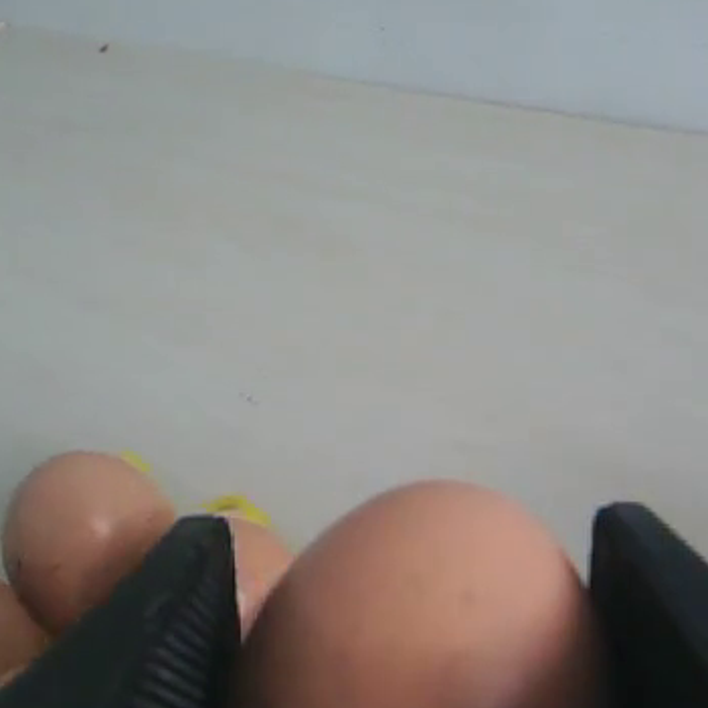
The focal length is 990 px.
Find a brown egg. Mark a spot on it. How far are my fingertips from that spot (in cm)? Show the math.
Where the fingertips would meet: at (410, 585), depth ~ 12.0 cm
Brown egg: at (421, 680), depth ~ 8.9 cm
Forward = object depth - fingertip depth = 8.9 - 12.0 = -3.1 cm
Right of the fingertips ~ 0.1 cm
Down from the fingertips ~ 0.0 cm
Total distance = sqrt(forward**2 + right**2 + down**2) = sqrt((-3.1)**2 + 0.1**2 + 0.0**2) = 3.1 cm
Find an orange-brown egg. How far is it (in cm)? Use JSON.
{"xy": [263, 557], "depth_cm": 22.6}
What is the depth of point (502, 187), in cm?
45.0
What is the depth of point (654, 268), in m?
0.389
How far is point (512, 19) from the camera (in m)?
0.476
